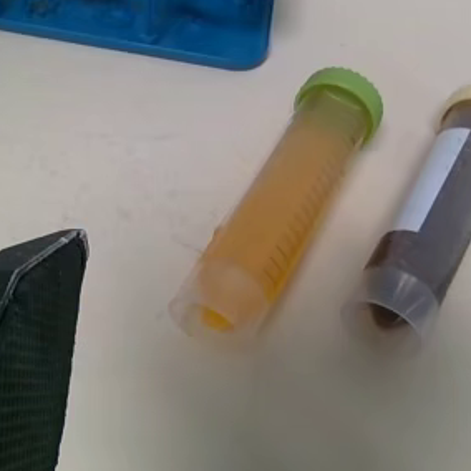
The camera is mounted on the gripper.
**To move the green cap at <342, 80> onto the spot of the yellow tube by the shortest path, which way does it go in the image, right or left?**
Left

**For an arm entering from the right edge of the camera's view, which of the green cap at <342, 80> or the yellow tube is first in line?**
The green cap

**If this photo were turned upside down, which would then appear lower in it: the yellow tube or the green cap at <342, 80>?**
The green cap

